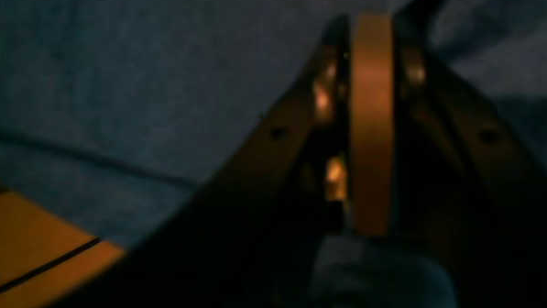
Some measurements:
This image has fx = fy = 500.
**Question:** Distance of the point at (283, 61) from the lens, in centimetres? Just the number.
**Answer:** 18.5

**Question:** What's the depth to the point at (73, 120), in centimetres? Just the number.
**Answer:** 25.8

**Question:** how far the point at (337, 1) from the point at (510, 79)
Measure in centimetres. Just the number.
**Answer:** 6.4

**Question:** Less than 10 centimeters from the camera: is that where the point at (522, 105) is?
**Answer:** No

